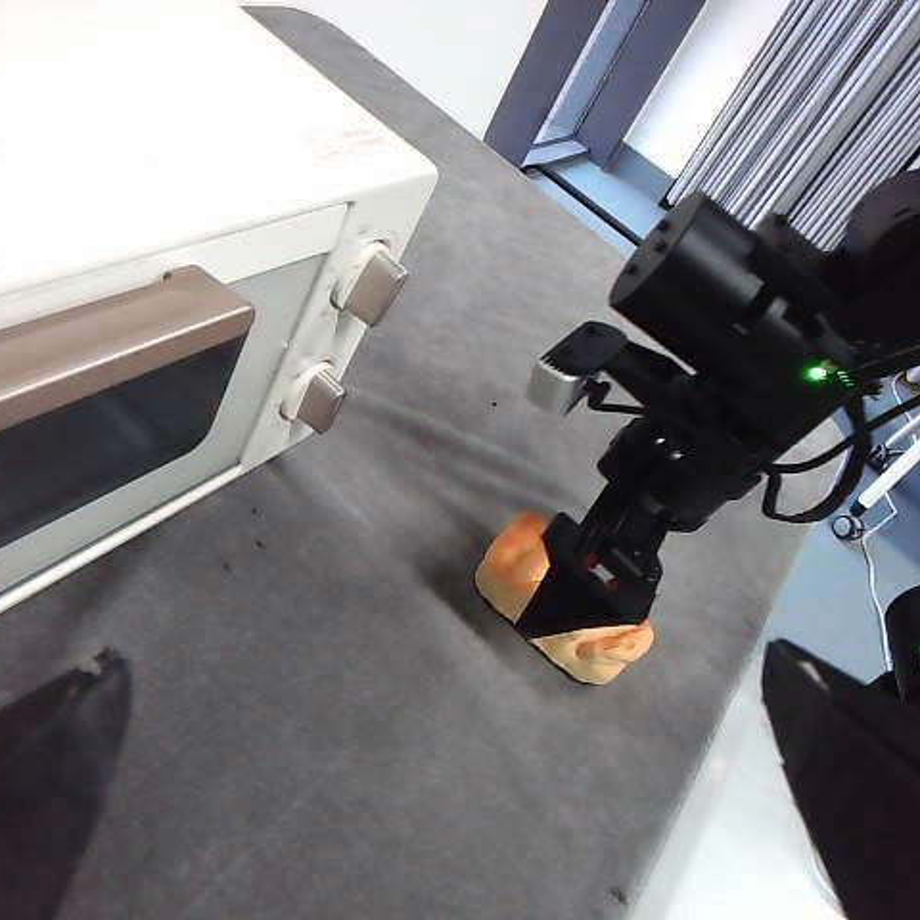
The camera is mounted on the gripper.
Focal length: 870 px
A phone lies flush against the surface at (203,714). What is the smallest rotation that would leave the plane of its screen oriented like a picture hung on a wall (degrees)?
about 90°
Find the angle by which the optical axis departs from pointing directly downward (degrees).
about 52°
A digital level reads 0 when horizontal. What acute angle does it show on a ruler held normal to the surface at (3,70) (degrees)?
about 90°
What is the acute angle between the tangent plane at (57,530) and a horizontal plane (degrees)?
about 90°
